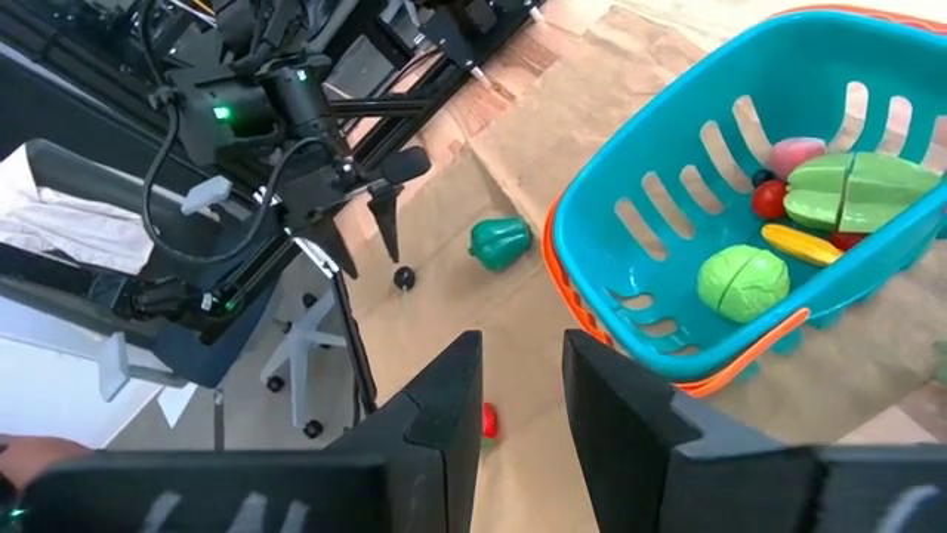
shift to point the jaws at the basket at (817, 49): 19.7 cm to the right, 7.7 cm up
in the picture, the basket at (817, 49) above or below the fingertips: above
